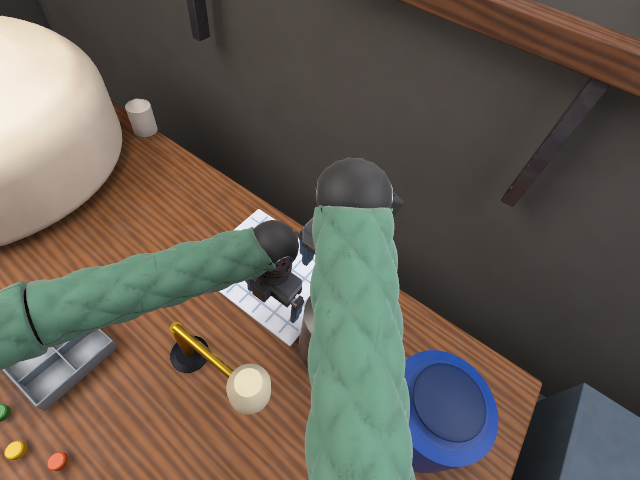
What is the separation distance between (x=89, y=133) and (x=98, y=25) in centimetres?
131.2

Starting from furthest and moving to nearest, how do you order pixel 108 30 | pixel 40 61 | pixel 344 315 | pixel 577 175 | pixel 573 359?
1. pixel 108 30
2. pixel 573 359
3. pixel 40 61
4. pixel 577 175
5. pixel 344 315

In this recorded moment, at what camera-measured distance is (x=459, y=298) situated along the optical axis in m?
1.661

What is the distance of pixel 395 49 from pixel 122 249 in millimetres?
1044

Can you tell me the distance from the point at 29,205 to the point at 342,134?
1.056m

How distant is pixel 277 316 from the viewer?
1.072 metres

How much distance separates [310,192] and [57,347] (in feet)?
3.908

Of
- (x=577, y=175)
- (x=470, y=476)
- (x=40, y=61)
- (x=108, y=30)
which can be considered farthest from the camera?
(x=108, y=30)

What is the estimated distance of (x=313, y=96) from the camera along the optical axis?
1427 mm

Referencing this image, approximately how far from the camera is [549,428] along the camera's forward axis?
1.192 meters

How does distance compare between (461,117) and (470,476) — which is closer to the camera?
(470,476)

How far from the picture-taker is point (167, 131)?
2.316 metres

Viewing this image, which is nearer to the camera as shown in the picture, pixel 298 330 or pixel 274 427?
pixel 274 427

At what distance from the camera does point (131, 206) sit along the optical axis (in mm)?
1260

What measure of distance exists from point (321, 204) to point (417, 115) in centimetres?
95.7

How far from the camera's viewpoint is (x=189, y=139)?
2.213m

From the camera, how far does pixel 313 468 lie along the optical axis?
0.279 meters

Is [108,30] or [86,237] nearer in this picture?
[86,237]

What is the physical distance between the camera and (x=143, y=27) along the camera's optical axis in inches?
70.58

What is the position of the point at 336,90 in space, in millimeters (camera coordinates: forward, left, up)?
(1344, -60, 544)

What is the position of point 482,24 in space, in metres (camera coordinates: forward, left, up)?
(0.829, -0.365, 0.484)

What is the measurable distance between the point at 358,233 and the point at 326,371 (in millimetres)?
126

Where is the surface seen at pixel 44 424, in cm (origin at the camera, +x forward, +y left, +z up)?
(86.3, 64.4, -43.1)
